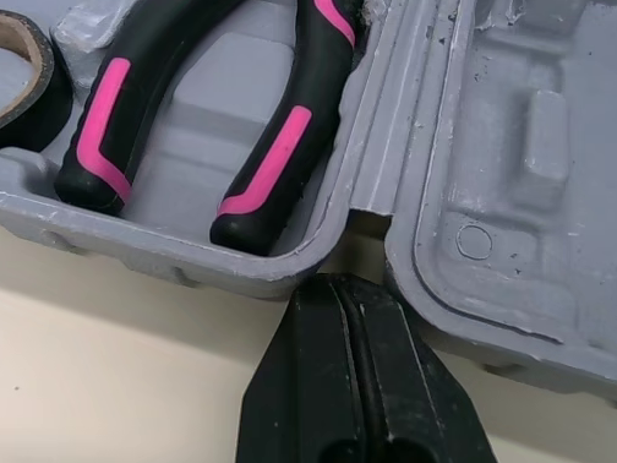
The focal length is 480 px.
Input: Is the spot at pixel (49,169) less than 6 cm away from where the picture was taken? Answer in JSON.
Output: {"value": false}
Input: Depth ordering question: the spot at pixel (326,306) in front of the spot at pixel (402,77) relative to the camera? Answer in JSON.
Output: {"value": true}
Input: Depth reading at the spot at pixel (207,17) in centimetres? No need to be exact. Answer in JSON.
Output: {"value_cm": 12}
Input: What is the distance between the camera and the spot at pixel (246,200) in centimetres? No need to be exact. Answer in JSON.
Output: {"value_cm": 9}
